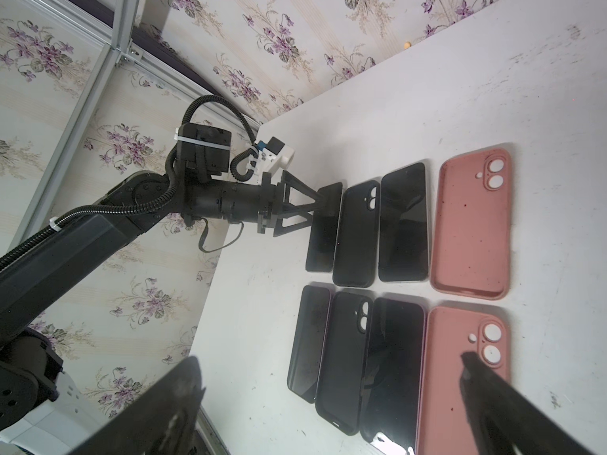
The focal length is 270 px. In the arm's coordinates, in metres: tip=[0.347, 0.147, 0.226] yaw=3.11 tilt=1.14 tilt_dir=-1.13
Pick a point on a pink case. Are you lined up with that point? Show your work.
Pink case: at (474, 225)
Going straight down, the gripper lands at: (504, 371)
Offset right in the image ≈ 0.006 m, ignoring height (the point only appears left of the landing spot because of the viewpoint)
Offset up in the image ≈ 0.130 m
Image right, in the arm's axes = (cos(yaw), sin(yaw)) = (cos(3.11), sin(3.11)) = (-1.000, 0.032)
Image up, in the arm's axes = (-sin(yaw), cos(yaw)) = (-0.032, -1.000)
Move = offset right × image right + offset up × image up = 0.006 × (-1.000, 0.032) + 0.130 × (-0.032, -1.000) = (-0.010, -0.130) m
New position = tip + move = (0.347, 0.147) + (-0.010, -0.130) = (0.337, 0.017) m
Distance to move = √((-0.010)² + (-0.130)²) = 0.130 m
Lined up (within 0.02 m)? 0.130 ≥ 0.02, so no
